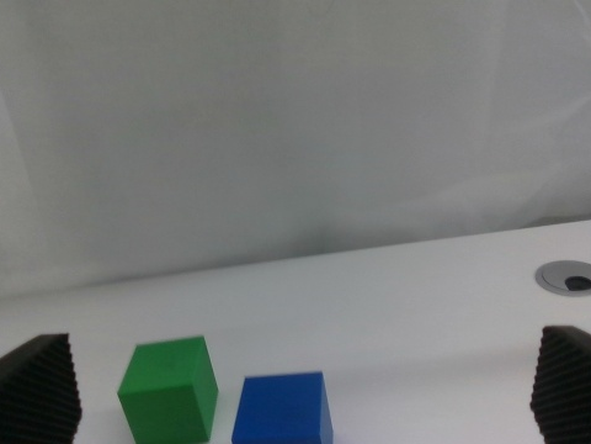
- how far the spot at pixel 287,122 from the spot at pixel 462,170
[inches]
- 7.5 inches
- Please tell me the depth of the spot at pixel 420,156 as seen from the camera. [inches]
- 22.4 inches
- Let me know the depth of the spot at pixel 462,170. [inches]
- 22.9 inches
